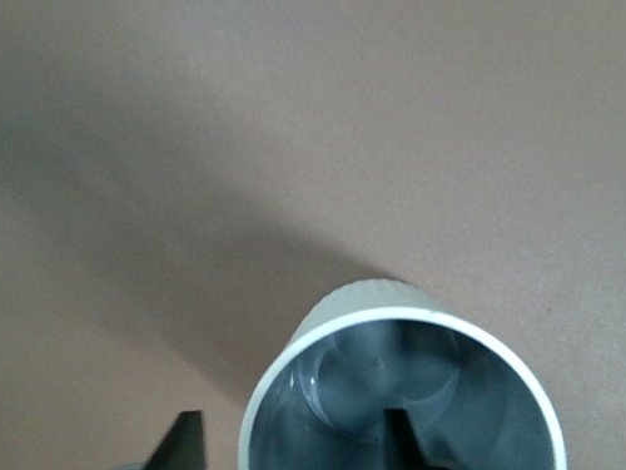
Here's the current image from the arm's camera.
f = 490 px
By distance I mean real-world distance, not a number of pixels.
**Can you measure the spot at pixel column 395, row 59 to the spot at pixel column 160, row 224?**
Approximately 12.8 centimetres

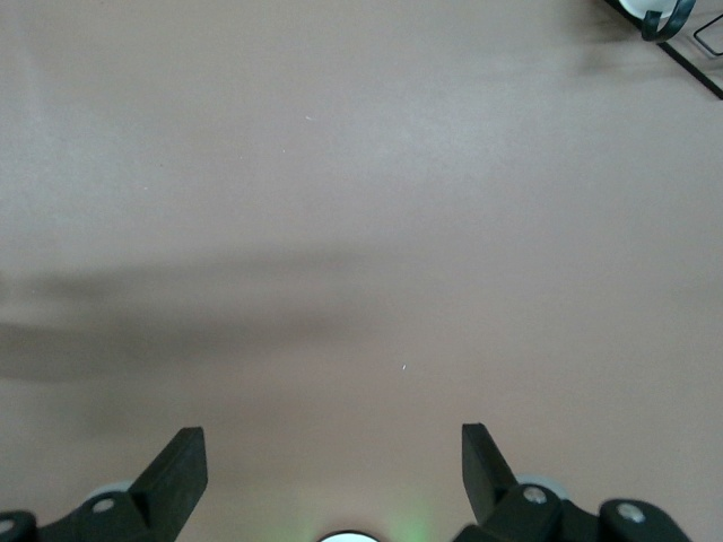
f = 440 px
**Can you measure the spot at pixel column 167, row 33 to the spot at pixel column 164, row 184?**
Approximately 19.4 centimetres

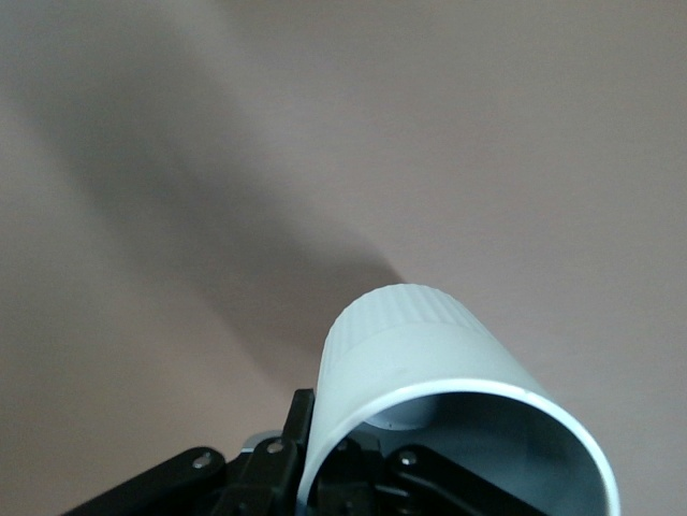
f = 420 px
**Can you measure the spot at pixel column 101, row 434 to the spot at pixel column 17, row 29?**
Approximately 27.7 centimetres

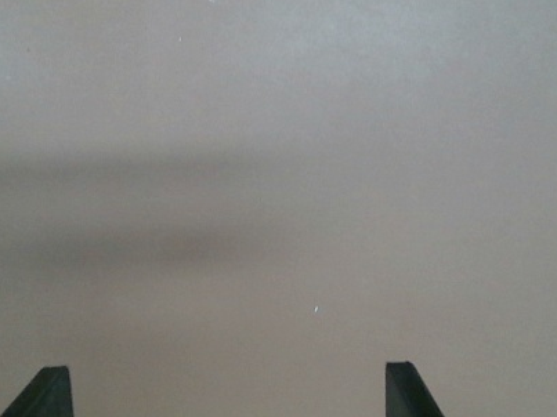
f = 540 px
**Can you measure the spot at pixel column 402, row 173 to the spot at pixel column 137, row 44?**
Approximately 33.0 centimetres

